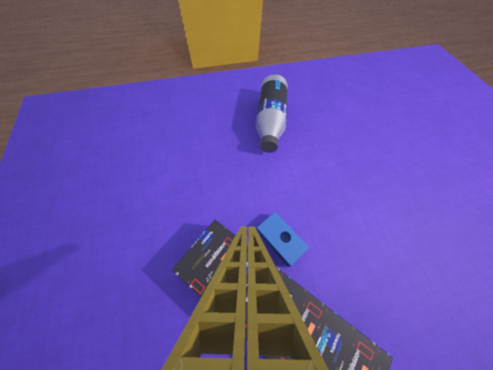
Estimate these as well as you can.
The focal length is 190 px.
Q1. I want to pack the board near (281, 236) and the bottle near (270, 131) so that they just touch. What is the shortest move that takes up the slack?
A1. About 10.6 cm.

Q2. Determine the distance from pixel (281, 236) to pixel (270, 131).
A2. About 16.4 cm.

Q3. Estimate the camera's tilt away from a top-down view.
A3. About 27°.

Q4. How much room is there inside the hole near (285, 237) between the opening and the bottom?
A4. About 1.5 cm.

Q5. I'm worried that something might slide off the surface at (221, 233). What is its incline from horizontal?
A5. About 0°.

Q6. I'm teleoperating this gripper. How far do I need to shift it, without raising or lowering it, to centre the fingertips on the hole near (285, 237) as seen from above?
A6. About 6.3 cm.

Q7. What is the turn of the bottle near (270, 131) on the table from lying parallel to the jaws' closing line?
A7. About 84°.

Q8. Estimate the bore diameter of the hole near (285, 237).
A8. About 1.5 cm.

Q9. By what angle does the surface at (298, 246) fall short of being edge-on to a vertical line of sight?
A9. About 90°.

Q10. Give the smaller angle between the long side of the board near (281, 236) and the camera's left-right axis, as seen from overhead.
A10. About 49°.

